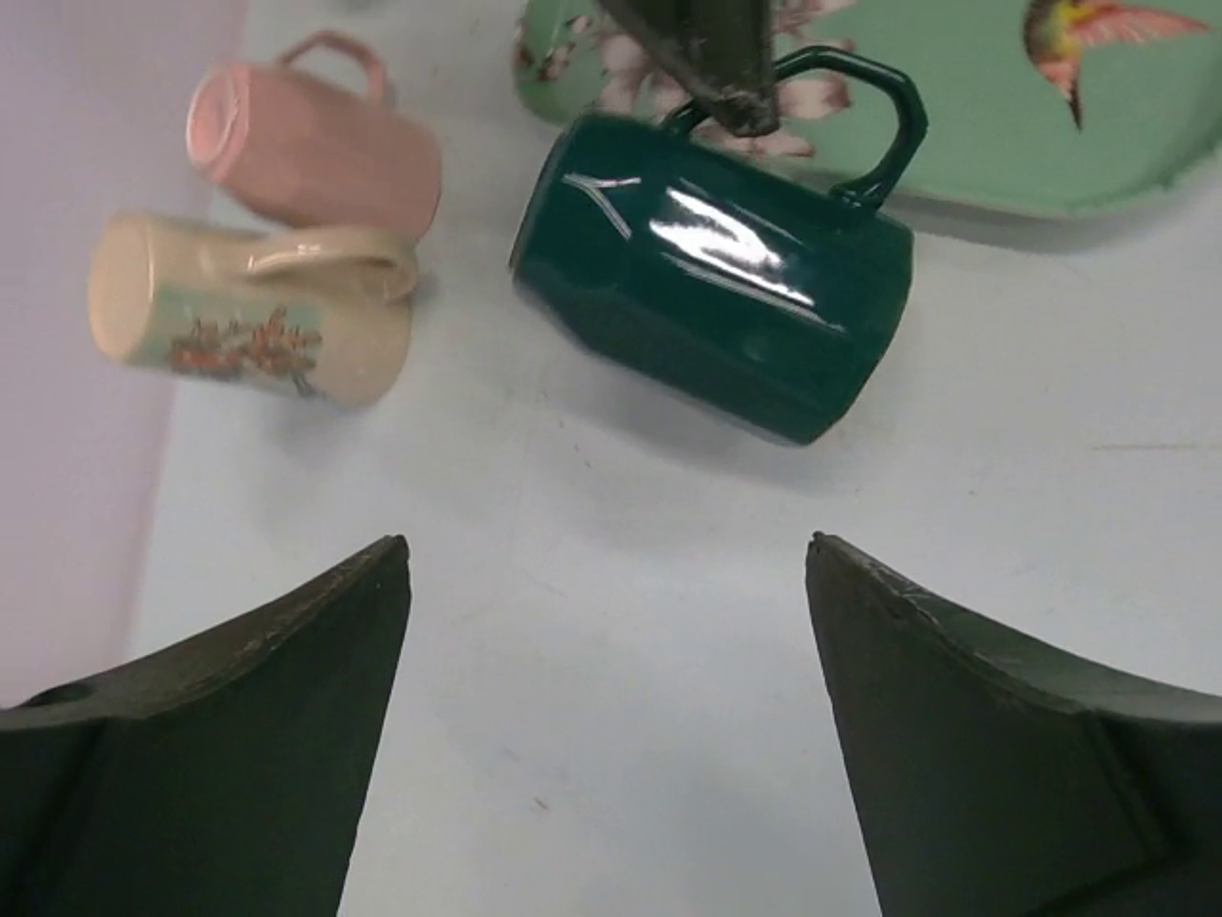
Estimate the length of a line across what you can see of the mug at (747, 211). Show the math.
Physical span ≈ 11.1 cm
Edge pixels: (565, 128), (909, 286)
Apparent span = √((909 - 565)² + (286 - 128)²) = 379 px
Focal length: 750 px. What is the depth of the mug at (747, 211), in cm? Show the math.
Distance from the camera = focal length · physical span / apparent span = 750 · 11.1 / 379 = 22.0 cm
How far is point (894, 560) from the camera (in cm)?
27.6
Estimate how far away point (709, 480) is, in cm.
32.1
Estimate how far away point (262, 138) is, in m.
0.35
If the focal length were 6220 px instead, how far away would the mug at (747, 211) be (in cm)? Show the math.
Distance from the camera = focal length · physical span / apparent span = 6220 · 11.1 / 379 = 182.2 cm
